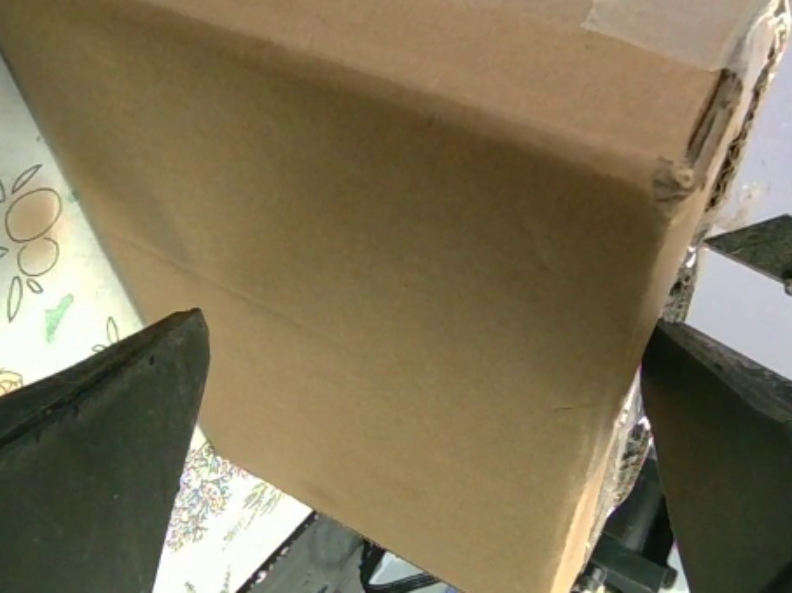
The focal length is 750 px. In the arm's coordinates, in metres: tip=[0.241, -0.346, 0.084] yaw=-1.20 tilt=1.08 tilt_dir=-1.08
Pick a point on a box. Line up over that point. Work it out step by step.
Box: pixel (390, 41)
Going straight down, the gripper lands at: (132, 212)
Error right in the image: about -0.006 m, ignoring height (the point only appears right of the landing spot because of the viewpoint)
Error up in the image: about 0.068 m
Image right, in the arm's axes = (cos(yaw), sin(yaw)) = (cos(-1.20), sin(-1.20)) = (0.362, -0.932)
Image up, in the arm's axes = (-sin(yaw), cos(yaw)) = (0.932, 0.362)
Move = error right * image right + error up * image up = -0.006 * (0.362, -0.932) + 0.068 * (0.932, 0.362) = (0.061, 0.030) m
New position = tip + move = (0.241, -0.346) + (0.061, 0.030) = (0.302, -0.316) m
Length of the move = sqrt(0.061^2 + 0.030^2) = 0.068 m
Lined up before moving (within 0.02 m)? 0.068 >= 0.02, so no
